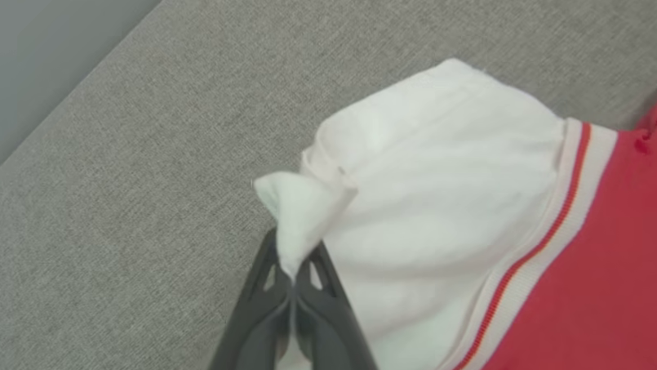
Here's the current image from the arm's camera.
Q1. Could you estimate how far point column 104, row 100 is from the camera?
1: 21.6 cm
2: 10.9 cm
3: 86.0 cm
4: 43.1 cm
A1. 1

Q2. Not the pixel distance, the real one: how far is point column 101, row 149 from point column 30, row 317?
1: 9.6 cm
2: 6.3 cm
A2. 1

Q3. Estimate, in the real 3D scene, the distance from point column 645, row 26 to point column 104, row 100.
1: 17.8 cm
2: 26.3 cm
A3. 2

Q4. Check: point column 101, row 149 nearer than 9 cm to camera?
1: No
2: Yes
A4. 1

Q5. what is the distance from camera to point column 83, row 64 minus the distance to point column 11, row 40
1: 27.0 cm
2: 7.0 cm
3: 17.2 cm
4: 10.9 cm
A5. 2

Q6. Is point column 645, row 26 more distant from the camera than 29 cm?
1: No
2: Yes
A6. 1

